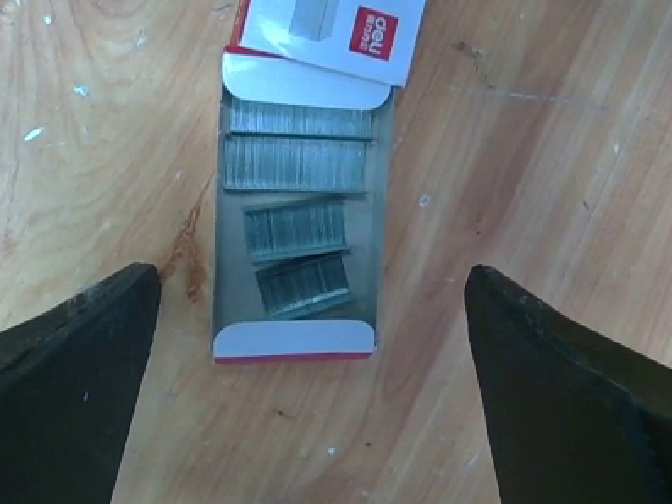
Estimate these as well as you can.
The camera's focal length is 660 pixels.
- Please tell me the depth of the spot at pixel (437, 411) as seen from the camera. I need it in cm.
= 18.1
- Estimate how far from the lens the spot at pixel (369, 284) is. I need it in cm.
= 16.0
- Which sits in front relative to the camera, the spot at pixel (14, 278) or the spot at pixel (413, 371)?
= spot at pixel (14, 278)
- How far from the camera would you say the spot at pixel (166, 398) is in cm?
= 16.3
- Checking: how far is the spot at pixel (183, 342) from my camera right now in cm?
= 16.1
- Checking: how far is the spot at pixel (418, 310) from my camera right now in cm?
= 17.3
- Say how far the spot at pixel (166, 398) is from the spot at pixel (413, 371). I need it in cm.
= 6.3
